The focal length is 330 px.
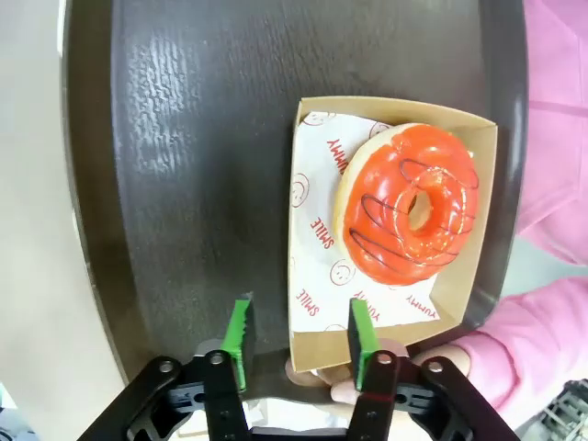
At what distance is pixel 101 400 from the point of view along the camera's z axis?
0.399 m

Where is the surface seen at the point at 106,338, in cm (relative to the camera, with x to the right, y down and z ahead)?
(-25.0, 14.7, 37.5)

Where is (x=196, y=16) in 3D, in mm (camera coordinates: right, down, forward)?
(-102, -218, 285)

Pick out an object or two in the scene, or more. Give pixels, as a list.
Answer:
- tray (185,138)

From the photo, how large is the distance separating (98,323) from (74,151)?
0.719ft

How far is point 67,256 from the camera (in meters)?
0.333

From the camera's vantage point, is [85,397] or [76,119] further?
[85,397]

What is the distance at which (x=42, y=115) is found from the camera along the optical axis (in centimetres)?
27.8

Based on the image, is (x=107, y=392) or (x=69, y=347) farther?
(x=107, y=392)

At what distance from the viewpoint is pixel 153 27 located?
0.910 feet

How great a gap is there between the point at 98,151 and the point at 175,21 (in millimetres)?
158

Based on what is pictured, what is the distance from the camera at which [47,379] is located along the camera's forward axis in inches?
14.30

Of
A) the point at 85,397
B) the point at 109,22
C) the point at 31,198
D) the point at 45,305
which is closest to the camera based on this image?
the point at 109,22

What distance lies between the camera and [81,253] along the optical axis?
336 millimetres

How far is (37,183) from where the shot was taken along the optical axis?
0.297 meters

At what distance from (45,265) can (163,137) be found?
0.720 ft

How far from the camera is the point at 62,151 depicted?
0.298 metres

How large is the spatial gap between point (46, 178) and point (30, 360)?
10.85 inches
